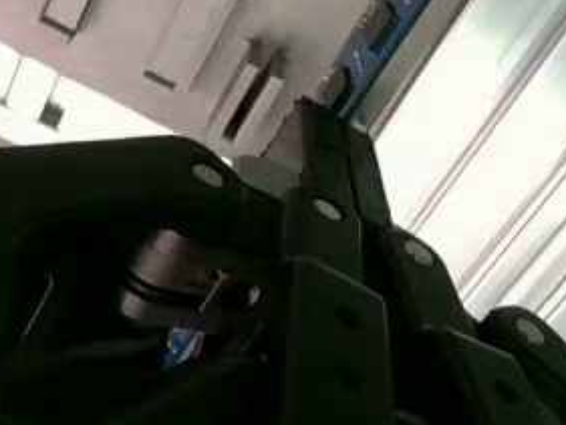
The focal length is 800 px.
[request] Tell me the distance from the camera to point <75, 377>. Reply in plain English.
[reply] The distance from the camera to point <75, 377> comes out to 9.9 cm.
[request] How far from the camera would you say point <311, 216> is? Reply in plain English.
[reply] Point <311, 216> sits 12.2 cm from the camera.
[request] Could you estimate how far point <162, 129> is from the camera? Reply in plain English.
[reply] From where the picture was taken, point <162, 129> is about 33.2 cm away.
[request] Which is the more faraway one, point <142, 341> or point <434, 81>? Reply in plain English.
[reply] Between point <142, 341> and point <434, 81>, the object deeper in the scene is point <434, 81>.
[request] How far is point <15, 198> from me, looking through this camera? Reply in plain English.
[reply] From the viewpoint of this photo, point <15, 198> is 9.1 cm away.
